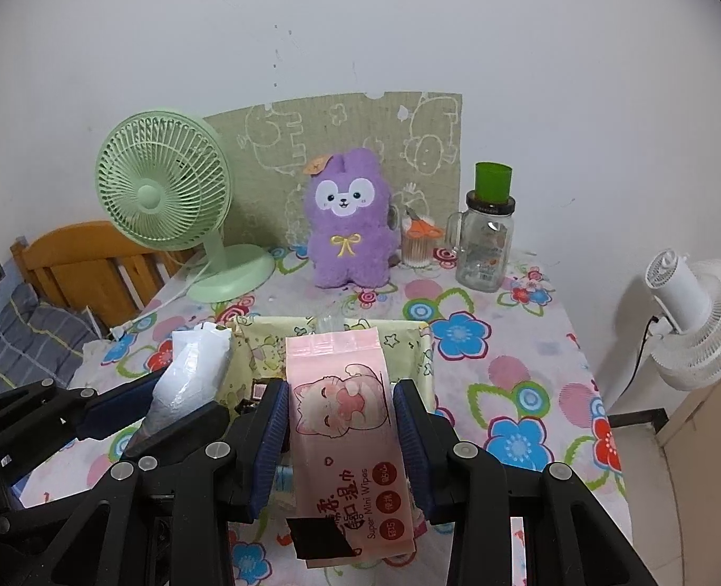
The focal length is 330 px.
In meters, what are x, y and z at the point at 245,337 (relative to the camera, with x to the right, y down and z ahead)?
(-0.117, 0.045, 0.313)

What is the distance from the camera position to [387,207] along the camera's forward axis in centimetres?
48.9

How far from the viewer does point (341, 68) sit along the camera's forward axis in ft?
1.404

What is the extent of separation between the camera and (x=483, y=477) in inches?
2.54

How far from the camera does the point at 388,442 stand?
0.106 m

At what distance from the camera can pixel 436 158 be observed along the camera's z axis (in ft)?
1.643

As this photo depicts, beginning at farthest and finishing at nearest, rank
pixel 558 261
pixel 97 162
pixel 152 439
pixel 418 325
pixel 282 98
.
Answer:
1. pixel 558 261
2. pixel 282 98
3. pixel 97 162
4. pixel 418 325
5. pixel 152 439

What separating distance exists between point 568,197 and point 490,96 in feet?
0.760

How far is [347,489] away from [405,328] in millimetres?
199

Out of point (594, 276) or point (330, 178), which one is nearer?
point (330, 178)

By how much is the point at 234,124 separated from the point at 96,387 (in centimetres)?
49.6

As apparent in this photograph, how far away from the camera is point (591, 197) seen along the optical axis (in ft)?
1.574

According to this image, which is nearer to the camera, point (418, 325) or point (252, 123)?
point (418, 325)

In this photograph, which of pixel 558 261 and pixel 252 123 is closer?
pixel 252 123

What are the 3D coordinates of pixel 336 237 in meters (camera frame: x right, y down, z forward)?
(-0.035, -0.081, 0.471)

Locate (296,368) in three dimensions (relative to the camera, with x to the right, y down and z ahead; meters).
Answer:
(-0.025, 0.030, 0.124)

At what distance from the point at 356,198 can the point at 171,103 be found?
419 mm

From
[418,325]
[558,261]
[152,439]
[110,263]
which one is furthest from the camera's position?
[110,263]

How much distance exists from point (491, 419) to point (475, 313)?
171 mm

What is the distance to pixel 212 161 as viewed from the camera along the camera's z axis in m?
0.352

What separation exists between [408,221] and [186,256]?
475 millimetres

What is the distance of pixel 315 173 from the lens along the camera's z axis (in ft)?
1.610

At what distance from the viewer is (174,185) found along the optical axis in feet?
1.127
